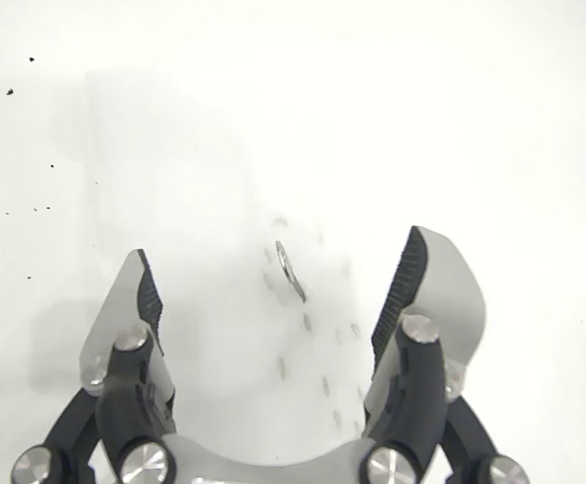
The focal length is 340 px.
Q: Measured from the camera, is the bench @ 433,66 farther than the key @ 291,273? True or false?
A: True.
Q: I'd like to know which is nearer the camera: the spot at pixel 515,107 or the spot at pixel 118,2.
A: The spot at pixel 118,2.
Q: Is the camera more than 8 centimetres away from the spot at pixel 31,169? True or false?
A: True.
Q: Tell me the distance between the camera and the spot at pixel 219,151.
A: About 16.3 centimetres.
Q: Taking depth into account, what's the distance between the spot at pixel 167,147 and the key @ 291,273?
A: About 8.6 centimetres.
